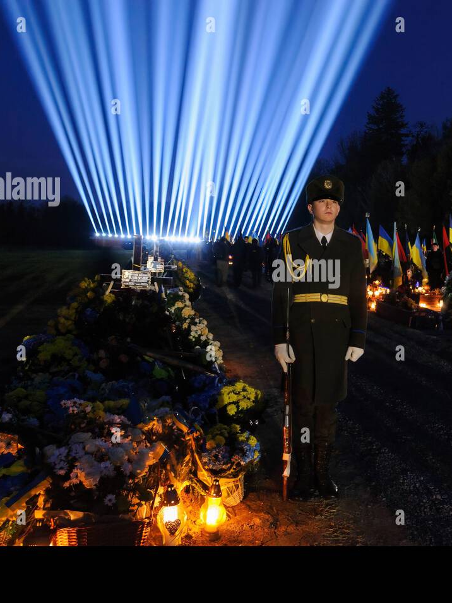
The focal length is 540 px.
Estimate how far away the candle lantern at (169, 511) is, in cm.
318.4
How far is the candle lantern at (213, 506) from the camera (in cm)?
346.9
